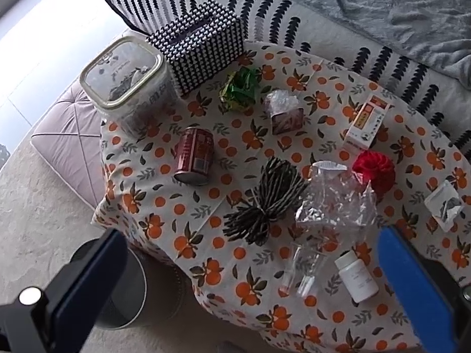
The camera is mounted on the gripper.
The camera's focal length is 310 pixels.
Suppose you tipped the photo onto its side so its top edge faced right. Which of the green wrapper or the red ruffled ball would sit nearer the right edge?

the green wrapper

Sharing only one half of the picture, left or right, which half would mostly show the white pill bottle at column 357, row 276?

right

To list the green wrapper after the red ruffled ball when naming things across the image from one edge to the other, which edge, right or left, do you begin at?

right

If a plate must go to the left of both the white pill bottle at column 357, row 276 and the green wrapper in the image, which one must it go beside, the green wrapper or the white pill bottle at column 357, row 276?

the green wrapper

Which side of the frame, left or right, is free of the red ruffled ball?

left

If the photo is rotated 90 degrees clockwise, which ends up farther left: the green wrapper or the white pill bottle at column 357, row 276?

the white pill bottle

